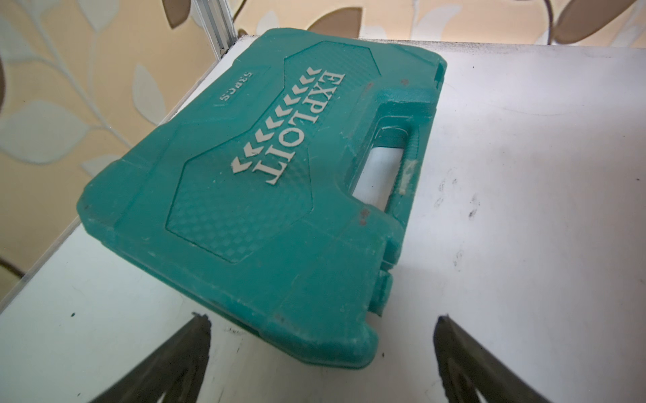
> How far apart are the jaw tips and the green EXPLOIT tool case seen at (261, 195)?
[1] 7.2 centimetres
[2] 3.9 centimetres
1
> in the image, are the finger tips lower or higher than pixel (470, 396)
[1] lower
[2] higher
2
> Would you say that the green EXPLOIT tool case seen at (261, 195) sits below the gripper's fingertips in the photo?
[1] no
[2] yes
1
